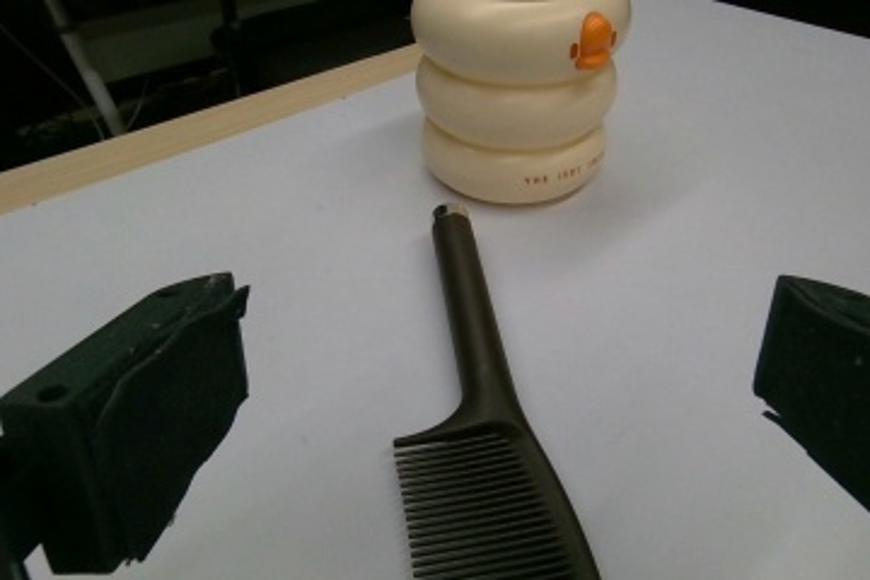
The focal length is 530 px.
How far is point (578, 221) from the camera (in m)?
0.270
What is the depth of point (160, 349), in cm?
6.9
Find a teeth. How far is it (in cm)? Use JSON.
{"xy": [484, 535], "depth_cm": 15.5}
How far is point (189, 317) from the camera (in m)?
0.077
